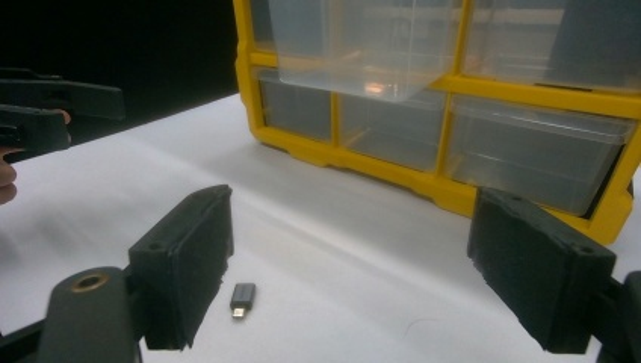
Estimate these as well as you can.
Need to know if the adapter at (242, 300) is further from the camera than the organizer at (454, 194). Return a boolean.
false
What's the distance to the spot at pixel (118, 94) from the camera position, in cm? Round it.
Roughly 26 cm.
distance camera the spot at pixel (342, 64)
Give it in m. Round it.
Maybe 0.24 m.
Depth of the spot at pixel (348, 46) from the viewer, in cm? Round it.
It's roughly 23 cm from the lens.
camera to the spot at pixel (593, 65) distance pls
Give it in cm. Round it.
The spot at pixel (593, 65) sits about 21 cm away.
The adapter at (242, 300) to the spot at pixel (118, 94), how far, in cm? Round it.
Roughly 19 cm in a straight line.
